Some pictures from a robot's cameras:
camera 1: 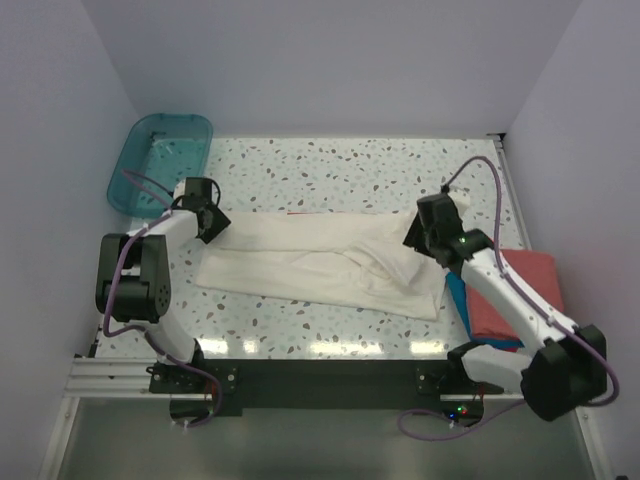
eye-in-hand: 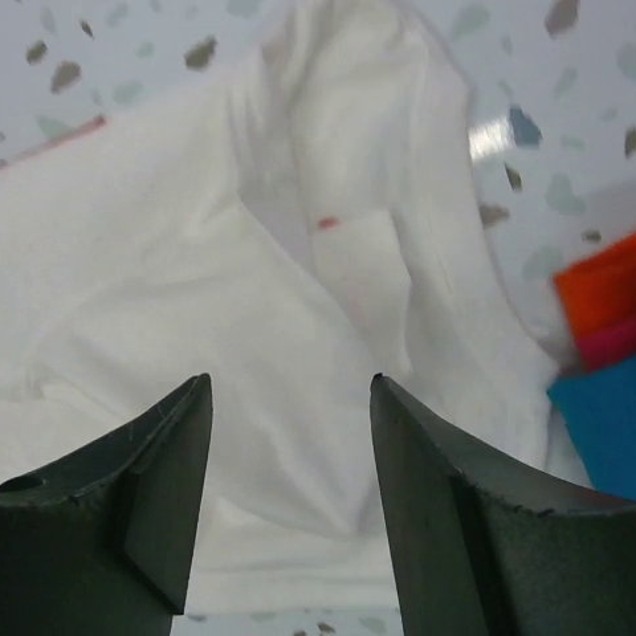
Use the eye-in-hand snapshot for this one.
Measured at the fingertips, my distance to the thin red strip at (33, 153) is 23 centimeters.
